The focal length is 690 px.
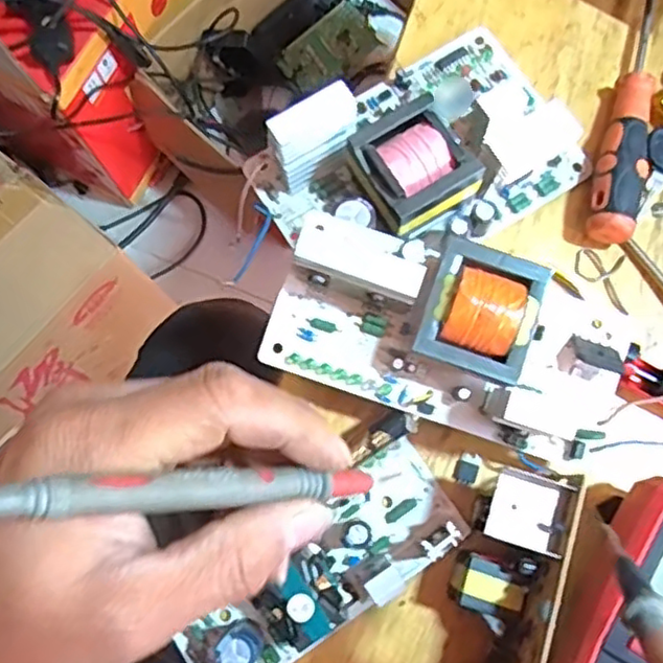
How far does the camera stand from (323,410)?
0.36m

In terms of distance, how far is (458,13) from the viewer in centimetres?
41.5

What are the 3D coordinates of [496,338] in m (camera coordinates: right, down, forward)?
(0.070, 0.003, 0.295)

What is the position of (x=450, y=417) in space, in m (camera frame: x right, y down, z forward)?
(0.056, 0.041, 0.327)

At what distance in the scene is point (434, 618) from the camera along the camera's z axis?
1.103ft

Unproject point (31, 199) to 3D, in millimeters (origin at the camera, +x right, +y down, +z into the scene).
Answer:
(-258, -114, 596)

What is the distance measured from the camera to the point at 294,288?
0.33 meters

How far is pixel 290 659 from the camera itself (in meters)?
0.33

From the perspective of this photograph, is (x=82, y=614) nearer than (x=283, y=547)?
Yes

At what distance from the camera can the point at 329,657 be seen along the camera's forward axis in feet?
1.10

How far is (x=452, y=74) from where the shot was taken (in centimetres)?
39.5

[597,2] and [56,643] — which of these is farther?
[597,2]

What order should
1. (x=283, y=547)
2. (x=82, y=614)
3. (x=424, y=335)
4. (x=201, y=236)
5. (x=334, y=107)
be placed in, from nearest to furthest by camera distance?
(x=82, y=614) → (x=283, y=547) → (x=424, y=335) → (x=334, y=107) → (x=201, y=236)

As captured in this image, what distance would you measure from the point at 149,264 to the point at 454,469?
72.7 centimetres

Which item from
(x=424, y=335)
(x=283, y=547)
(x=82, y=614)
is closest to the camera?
(x=82, y=614)

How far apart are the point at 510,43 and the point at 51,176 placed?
30.96 inches

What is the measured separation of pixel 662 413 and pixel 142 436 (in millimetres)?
278

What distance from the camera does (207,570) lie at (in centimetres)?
19.4

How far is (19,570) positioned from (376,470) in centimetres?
19.9

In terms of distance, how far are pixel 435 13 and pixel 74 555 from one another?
365mm

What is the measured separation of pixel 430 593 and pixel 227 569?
0.575 ft

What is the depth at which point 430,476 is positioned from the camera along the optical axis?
0.35 meters

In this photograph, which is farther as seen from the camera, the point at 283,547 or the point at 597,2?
the point at 597,2
